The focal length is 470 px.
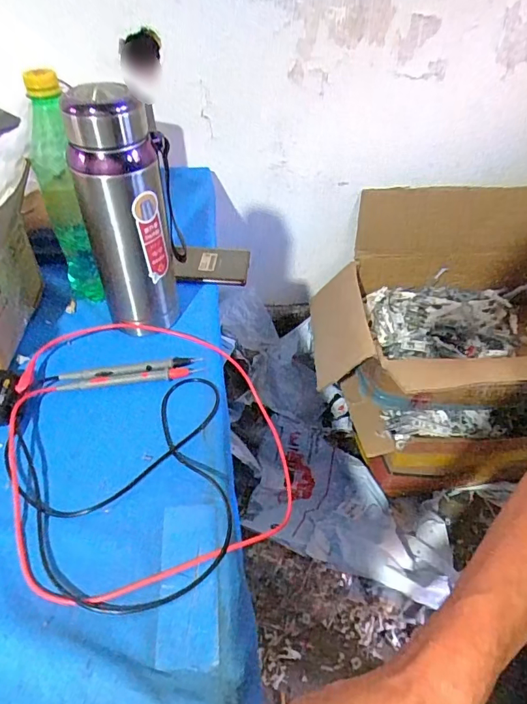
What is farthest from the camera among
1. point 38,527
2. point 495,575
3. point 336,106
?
point 336,106

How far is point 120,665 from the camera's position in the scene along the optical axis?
301 mm

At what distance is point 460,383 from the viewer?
682 millimetres

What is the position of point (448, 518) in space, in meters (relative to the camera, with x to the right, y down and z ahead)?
(0.403, 0.364, 1.018)

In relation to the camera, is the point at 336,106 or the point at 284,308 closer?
the point at 336,106

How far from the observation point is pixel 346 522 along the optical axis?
95.0 centimetres

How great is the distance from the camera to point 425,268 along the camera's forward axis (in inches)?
40.47

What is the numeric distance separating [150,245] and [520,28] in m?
0.738

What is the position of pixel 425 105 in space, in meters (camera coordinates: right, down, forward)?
(0.299, -0.454, 0.860)

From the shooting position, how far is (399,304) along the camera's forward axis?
1.008 metres

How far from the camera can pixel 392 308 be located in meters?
1.002

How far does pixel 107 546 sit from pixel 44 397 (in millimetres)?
165

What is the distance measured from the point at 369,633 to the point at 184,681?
705mm

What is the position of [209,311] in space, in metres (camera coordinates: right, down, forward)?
(-0.106, -0.079, 0.909)

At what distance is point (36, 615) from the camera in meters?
0.322

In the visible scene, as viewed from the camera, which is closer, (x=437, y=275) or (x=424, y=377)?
(x=424, y=377)

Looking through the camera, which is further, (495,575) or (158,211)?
(158,211)

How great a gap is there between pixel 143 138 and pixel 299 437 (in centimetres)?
77.7

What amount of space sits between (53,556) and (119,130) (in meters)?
0.346

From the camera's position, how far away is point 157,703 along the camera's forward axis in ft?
0.940

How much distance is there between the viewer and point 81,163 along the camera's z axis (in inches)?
15.93

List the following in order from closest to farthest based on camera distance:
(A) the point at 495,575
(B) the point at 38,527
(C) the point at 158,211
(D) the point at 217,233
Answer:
(A) the point at 495,575, (B) the point at 38,527, (C) the point at 158,211, (D) the point at 217,233

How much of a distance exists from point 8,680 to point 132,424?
20.5 centimetres
